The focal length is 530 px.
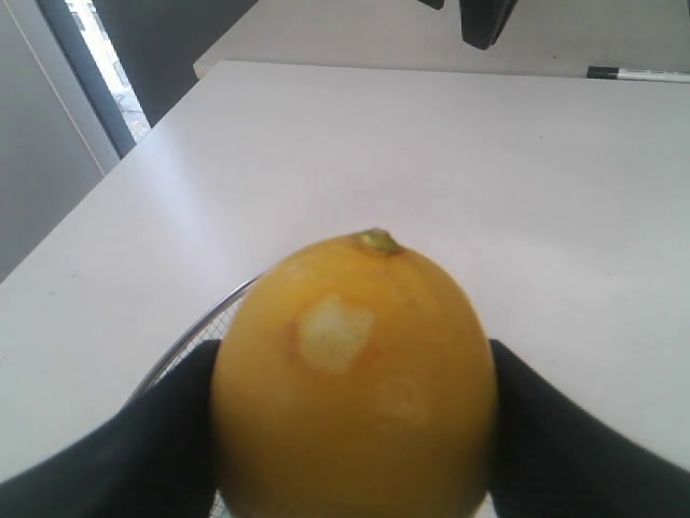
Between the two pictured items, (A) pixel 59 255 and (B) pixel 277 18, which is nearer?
(A) pixel 59 255

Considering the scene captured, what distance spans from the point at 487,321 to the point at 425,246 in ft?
0.299

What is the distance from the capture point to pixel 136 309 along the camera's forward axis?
444 millimetres

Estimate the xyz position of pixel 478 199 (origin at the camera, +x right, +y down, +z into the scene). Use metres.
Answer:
(0.129, -0.034, 0.506)

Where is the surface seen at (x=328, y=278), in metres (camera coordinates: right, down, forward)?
(-0.003, 0.008, 0.095)

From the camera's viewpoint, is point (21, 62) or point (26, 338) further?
point (21, 62)

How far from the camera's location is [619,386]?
1.170ft

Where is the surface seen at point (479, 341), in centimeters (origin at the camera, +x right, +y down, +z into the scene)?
(2.6, 2.0, 10.2)

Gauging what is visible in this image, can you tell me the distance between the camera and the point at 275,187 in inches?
21.72

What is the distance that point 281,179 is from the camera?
1.839 ft

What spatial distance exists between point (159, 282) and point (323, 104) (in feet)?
1.060

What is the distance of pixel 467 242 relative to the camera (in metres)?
0.467

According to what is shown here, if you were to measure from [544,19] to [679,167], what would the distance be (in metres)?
0.243

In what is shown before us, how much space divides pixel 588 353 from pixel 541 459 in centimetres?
33.4

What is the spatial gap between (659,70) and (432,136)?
285 mm

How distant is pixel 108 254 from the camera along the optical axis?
19.83 inches

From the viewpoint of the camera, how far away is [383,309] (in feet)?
0.297

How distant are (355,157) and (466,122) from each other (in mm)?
135

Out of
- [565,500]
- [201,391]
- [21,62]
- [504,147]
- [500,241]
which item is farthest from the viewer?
[21,62]

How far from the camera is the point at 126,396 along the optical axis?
1.247ft

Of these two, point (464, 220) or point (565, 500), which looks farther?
point (464, 220)

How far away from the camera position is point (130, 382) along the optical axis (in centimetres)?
39.0

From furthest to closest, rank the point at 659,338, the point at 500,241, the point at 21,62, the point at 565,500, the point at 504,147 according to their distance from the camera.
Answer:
the point at 21,62
the point at 504,147
the point at 500,241
the point at 659,338
the point at 565,500
